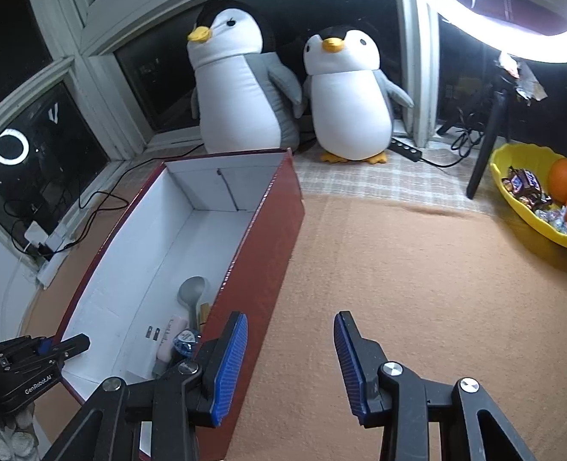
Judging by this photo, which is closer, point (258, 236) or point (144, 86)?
point (258, 236)

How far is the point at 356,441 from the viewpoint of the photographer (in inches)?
6.55

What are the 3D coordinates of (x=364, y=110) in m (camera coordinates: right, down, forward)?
(0.110, -0.168, 0.328)

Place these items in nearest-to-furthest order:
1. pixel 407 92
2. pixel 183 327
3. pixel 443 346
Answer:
1. pixel 443 346
2. pixel 183 327
3. pixel 407 92

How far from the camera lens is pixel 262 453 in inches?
6.90

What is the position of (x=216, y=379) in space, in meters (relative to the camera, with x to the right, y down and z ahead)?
(-0.021, 0.045, 0.070)

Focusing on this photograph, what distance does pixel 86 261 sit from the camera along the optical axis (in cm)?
41.4

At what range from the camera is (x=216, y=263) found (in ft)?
1.087

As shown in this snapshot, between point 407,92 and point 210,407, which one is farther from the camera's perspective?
point 407,92

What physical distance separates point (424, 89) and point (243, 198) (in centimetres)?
32.4

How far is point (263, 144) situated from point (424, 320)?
0.336 meters

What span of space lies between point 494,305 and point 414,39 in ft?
1.216

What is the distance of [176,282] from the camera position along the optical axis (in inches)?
12.81

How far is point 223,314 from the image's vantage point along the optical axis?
0.180 meters

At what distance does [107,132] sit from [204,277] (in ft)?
1.911

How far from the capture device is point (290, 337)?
0.813ft

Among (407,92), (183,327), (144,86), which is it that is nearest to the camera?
(183,327)

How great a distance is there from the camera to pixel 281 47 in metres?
0.390

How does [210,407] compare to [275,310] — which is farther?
[275,310]

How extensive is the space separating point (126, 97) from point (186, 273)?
1.819 feet

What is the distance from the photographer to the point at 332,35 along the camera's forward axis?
0.275m

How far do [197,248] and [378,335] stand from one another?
0.853 feet

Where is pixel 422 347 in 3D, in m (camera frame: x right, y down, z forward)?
(0.133, 0.109, 0.208)
